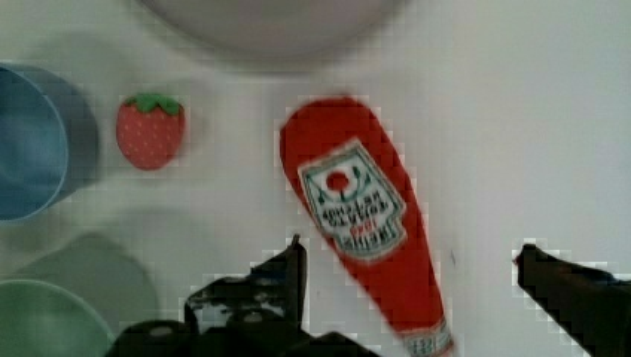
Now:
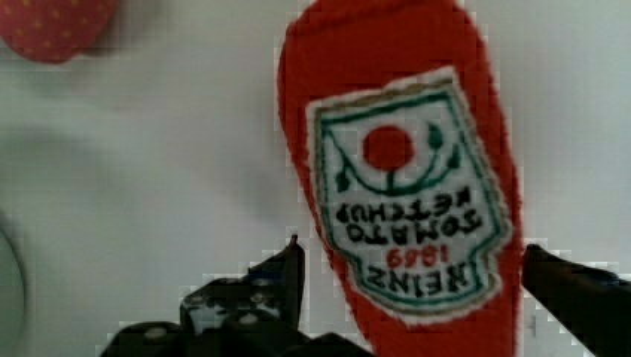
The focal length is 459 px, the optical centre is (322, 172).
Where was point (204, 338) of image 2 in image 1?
on the gripper
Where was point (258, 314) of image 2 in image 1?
on the gripper
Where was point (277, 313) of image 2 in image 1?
on the gripper
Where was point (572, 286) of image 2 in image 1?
on the gripper
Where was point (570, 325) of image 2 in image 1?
on the gripper
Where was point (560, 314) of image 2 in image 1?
on the gripper
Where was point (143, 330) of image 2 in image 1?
on the gripper
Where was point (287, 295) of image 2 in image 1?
on the gripper
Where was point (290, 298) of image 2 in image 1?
on the gripper
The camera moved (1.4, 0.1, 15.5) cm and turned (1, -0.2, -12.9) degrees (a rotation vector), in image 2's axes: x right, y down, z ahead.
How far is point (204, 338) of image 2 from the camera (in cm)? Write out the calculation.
In image 1: it moves with the camera, so can't triangulate
Depth ≈ 10.3 cm
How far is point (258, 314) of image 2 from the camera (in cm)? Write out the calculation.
In image 1: it moves with the camera, so can't triangulate
Depth ≈ 10.3 cm
